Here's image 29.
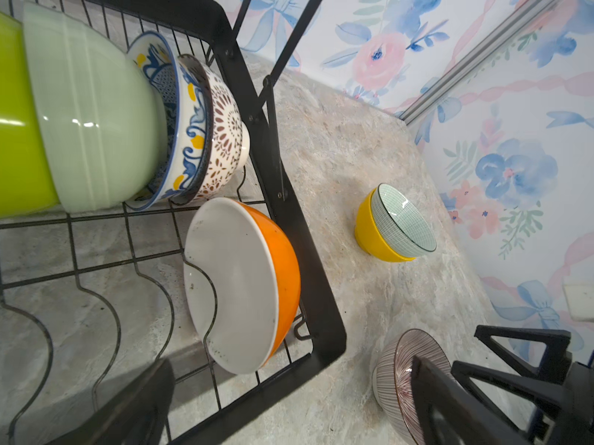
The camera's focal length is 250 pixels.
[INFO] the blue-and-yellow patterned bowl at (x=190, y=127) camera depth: 16.1 centimetres
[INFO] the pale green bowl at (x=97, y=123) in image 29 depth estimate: 13.0 centimetres
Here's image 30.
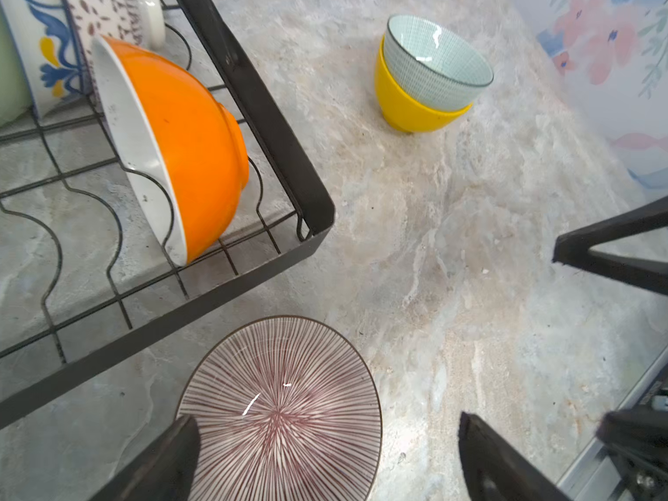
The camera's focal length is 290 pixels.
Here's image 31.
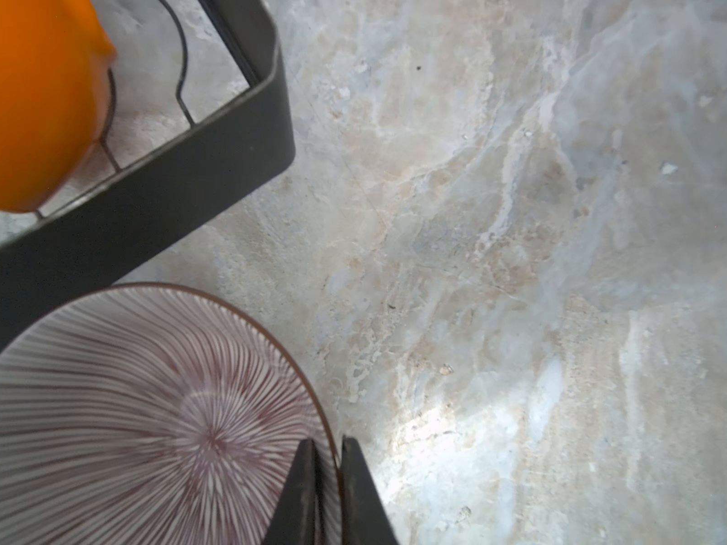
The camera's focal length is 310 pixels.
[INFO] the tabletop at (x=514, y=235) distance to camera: 15.6 centimetres
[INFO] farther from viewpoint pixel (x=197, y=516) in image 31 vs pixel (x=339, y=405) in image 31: pixel (x=339, y=405) in image 31
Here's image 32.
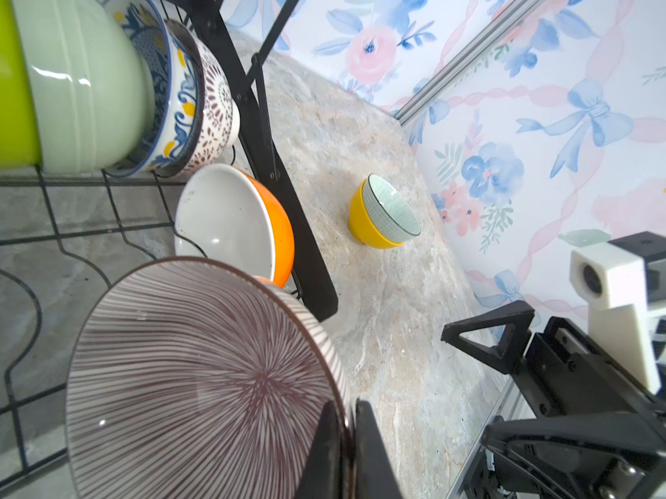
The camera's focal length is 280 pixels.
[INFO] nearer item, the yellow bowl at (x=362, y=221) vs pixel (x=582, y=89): the yellow bowl at (x=362, y=221)
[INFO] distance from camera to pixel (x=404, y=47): 61.2 centimetres
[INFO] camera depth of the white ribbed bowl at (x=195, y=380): 12.3 centimetres
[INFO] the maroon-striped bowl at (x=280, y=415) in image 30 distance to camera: 19.0 centimetres
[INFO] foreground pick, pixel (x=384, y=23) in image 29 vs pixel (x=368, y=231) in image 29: pixel (x=368, y=231) in image 29
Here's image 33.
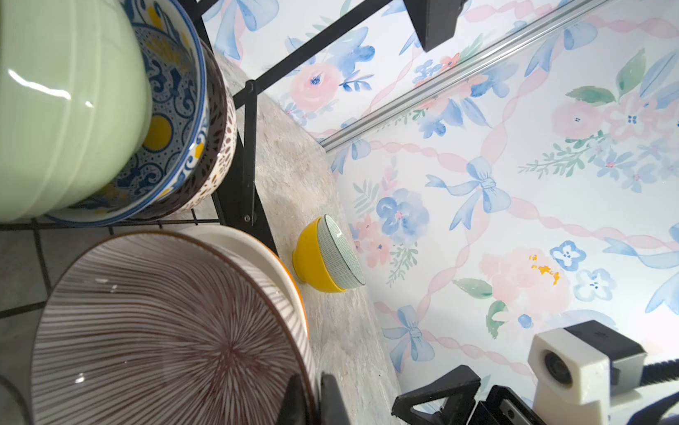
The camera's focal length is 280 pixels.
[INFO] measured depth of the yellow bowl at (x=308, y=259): 36.8 centimetres
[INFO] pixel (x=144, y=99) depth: 11.7 centimetres
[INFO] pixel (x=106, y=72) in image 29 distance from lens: 13.4 centimetres
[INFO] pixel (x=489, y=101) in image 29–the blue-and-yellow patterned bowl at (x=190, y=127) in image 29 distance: 71.3 centimetres
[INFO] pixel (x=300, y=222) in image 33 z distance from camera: 47.0 centimetres
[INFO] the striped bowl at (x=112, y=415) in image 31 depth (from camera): 9.7 centimetres
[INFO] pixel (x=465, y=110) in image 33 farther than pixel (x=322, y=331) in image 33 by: 36.1 centimetres
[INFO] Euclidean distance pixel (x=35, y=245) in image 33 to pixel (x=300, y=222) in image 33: 35.1 centimetres
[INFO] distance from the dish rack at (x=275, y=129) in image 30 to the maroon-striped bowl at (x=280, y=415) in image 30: 18.9 centimetres
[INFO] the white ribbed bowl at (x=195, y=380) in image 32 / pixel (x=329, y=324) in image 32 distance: 22.2 centimetres
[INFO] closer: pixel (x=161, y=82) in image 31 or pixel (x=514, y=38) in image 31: pixel (x=161, y=82) in image 31
